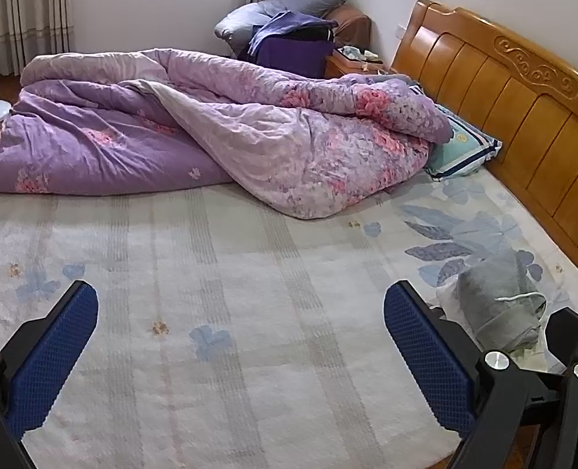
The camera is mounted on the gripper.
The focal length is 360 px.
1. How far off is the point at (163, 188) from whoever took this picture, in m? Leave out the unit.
0.958
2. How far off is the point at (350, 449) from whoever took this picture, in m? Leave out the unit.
0.589
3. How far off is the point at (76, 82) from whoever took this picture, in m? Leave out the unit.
1.058
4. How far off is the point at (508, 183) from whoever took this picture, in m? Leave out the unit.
1.311
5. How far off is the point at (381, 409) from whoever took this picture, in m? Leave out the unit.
0.654
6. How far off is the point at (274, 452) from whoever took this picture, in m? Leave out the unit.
0.565
